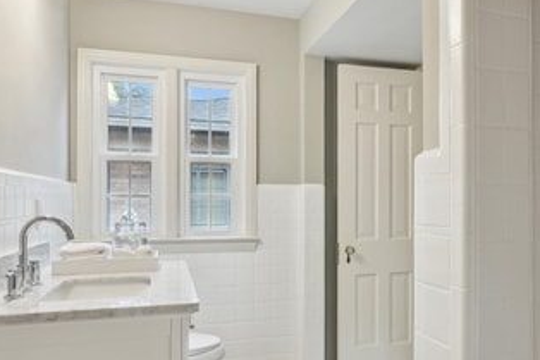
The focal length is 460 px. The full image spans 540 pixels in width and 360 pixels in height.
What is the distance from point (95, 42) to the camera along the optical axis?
3.08m

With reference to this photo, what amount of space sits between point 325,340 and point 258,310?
1.80ft

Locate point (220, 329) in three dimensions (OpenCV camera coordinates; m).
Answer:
(-0.31, 1.00, 3.05)

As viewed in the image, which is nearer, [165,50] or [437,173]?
[437,173]

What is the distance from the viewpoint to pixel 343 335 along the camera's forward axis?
10.1 feet

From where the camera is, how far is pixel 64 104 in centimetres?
293

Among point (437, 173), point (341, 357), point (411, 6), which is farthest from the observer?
point (341, 357)

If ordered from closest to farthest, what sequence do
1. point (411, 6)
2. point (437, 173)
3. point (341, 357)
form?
1. point (437, 173)
2. point (411, 6)
3. point (341, 357)

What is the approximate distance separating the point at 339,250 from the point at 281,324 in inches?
25.6

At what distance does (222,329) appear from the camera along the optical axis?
3.05 meters

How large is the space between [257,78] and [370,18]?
3.08ft

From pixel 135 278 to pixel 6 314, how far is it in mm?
693

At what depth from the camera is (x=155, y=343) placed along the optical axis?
4.32 feet

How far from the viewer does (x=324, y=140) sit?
10.7 feet

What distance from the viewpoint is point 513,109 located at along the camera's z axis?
38.8 inches

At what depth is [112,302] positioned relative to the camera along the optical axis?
1372 mm

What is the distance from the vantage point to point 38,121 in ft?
7.58

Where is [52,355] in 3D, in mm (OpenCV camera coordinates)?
(-572, 474, 1280)

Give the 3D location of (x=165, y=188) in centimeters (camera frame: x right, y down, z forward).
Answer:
(-66, 7, 314)

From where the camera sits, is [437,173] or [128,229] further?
[128,229]

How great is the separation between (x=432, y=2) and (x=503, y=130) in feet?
1.29

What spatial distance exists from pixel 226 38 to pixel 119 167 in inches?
43.7
